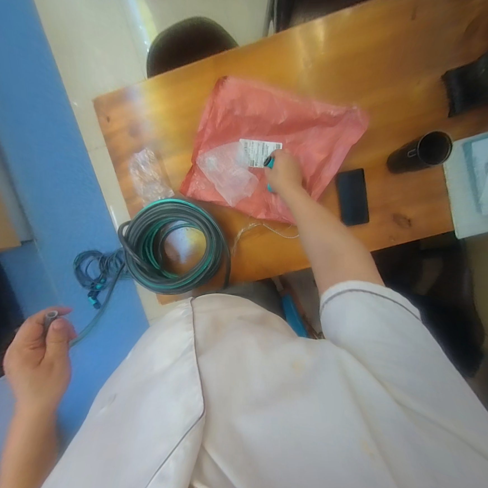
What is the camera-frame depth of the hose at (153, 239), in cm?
66.7
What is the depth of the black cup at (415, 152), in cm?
58.7
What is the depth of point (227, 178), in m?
0.619
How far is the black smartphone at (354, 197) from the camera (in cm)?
68.3
